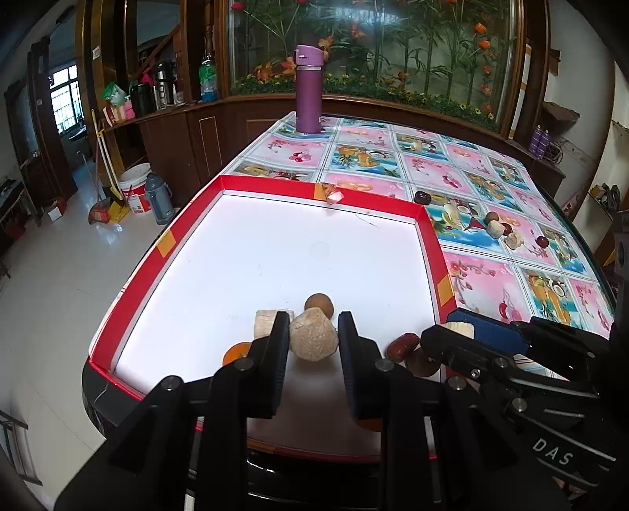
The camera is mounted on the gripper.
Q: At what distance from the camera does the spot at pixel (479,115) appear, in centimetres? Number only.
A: 103.1
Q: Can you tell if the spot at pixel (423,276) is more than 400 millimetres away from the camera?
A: no
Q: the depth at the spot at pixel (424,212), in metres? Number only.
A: 0.258
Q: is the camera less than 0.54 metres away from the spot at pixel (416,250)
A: yes
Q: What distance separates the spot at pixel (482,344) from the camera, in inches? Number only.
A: 3.5
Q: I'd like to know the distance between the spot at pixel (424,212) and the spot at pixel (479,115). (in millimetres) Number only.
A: 1456
